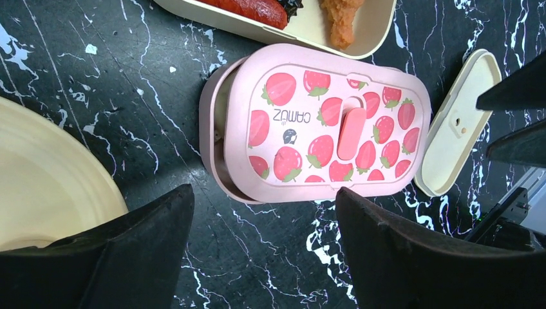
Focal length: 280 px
- Quick check: is the end effector to the left of the yellow plate located at (61, 197)?
A) Yes
B) No
- B)
- In the picture, would the yellow plate located at (61, 197) be moved right or left to get to the pink lid?
A) left
B) right
- B)
- Is 100 mm forward too far, in the sense that the gripper's fingertips would go past the pink lid?
A) Yes
B) No
- A)
- Given the pink lid, is the yellow plate located at (61, 197) down or up from it in the picture?
A) up
B) down
- B)
